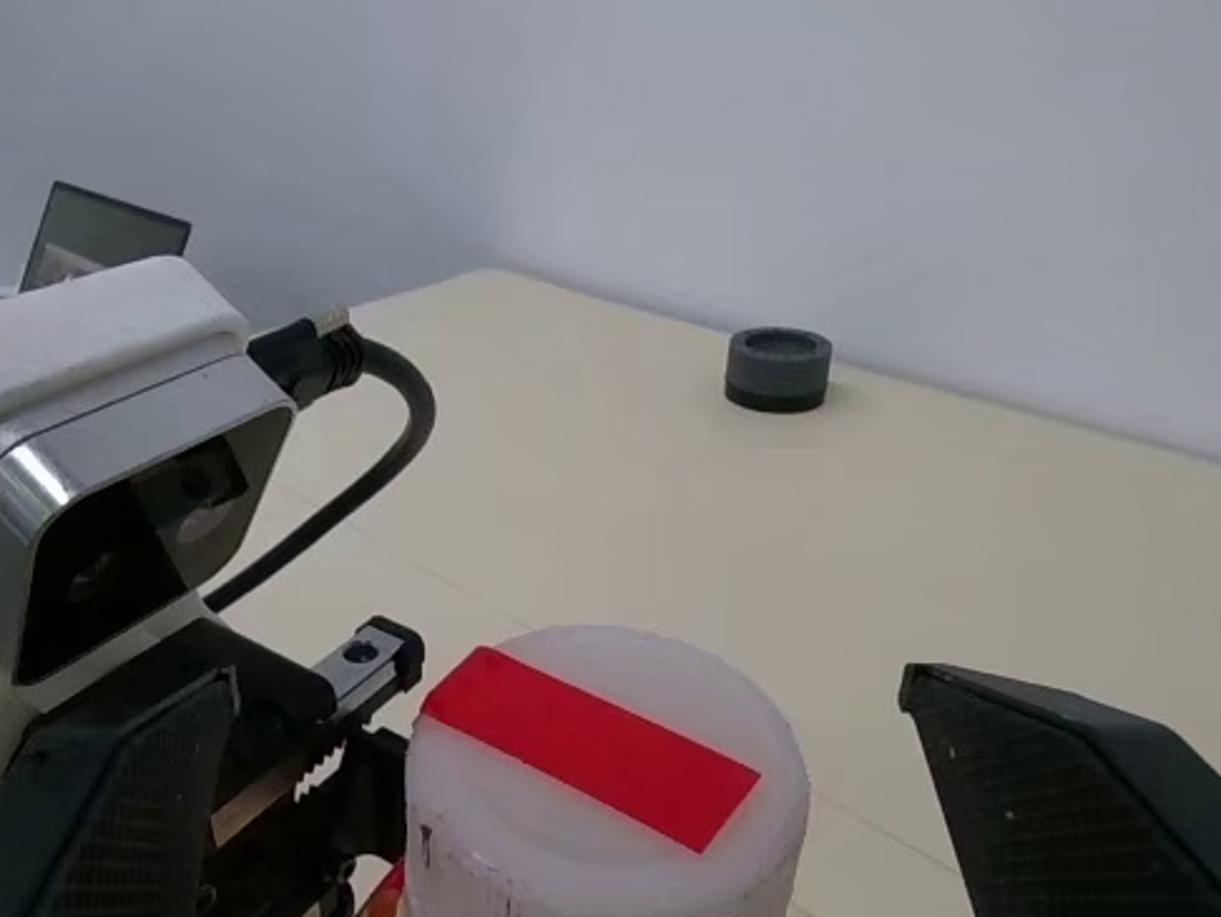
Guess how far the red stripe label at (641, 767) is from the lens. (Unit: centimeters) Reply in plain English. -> From the lens, the red stripe label at (641, 767) is about 9.3 centimeters away.
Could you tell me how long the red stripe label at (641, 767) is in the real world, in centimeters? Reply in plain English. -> The actual length of the red stripe label at (641, 767) is close to 3.3 centimeters.
